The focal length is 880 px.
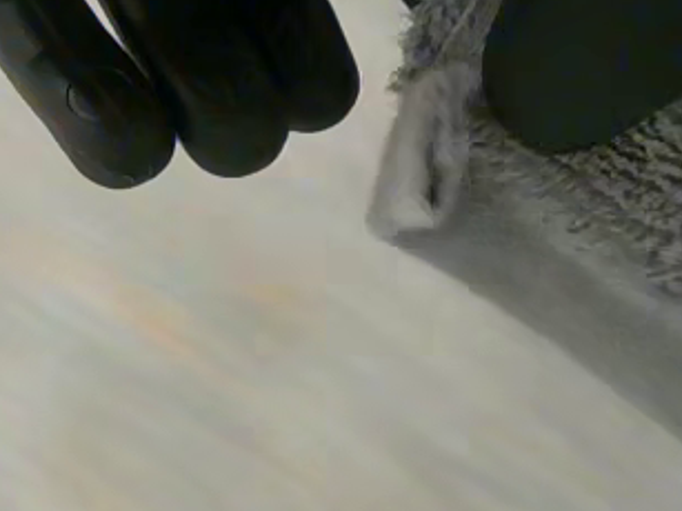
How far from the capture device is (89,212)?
50.4 cm

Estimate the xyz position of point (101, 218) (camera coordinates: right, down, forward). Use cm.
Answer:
(-13.9, -2.2, 50.3)

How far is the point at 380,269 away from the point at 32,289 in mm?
201

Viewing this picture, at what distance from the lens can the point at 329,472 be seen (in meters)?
0.495

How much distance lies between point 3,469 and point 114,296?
0.115 metres

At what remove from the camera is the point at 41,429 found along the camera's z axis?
49.8 cm

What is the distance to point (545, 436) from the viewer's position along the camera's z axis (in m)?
0.496

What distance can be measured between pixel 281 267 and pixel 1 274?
16.2 cm

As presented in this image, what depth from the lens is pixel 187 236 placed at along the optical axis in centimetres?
50.3

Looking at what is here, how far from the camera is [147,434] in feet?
1.631

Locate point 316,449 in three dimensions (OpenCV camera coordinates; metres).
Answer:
(-0.014, 0.107, 0.496)

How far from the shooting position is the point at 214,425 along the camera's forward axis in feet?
1.632

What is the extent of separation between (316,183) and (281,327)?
8.5 cm

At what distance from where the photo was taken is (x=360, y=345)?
1.638ft

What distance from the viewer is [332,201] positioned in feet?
1.651

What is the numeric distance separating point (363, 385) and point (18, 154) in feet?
0.790

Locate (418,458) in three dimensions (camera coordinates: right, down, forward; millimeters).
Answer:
(43, 112, 495)

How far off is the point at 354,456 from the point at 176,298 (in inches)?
5.26
